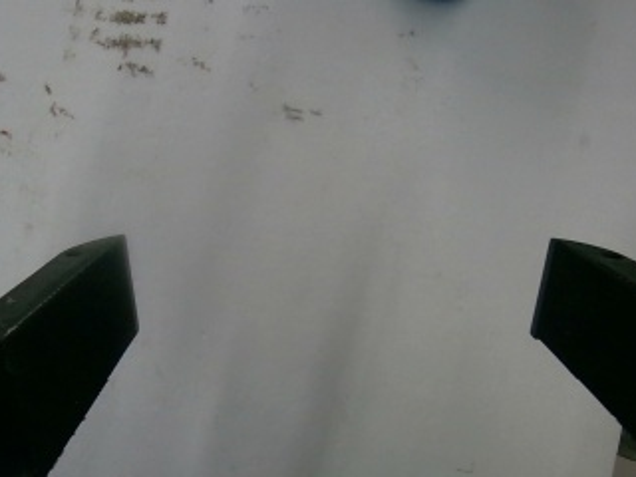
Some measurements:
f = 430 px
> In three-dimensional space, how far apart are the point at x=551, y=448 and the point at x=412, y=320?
8.0 cm.
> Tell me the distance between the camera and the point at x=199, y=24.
17.8 cm.
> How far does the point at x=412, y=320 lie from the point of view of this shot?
18.3 cm.
